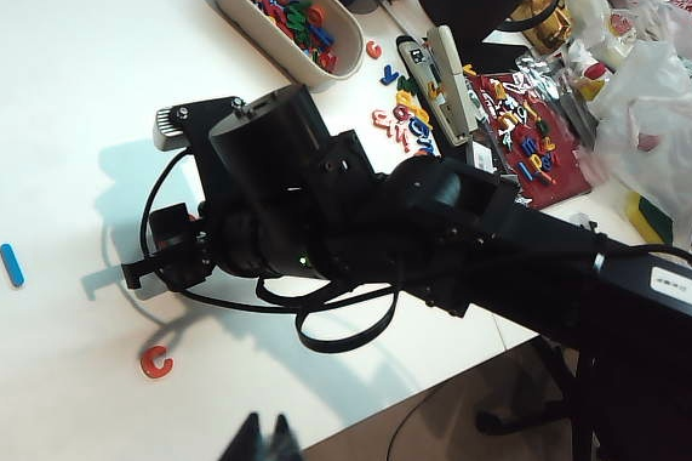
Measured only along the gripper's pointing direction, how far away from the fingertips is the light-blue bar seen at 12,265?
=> Roughly 25.9 cm
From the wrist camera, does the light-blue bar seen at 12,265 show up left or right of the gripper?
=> Left
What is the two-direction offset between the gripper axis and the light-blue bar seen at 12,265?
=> Left by 21.1 cm / down by 14.3 cm
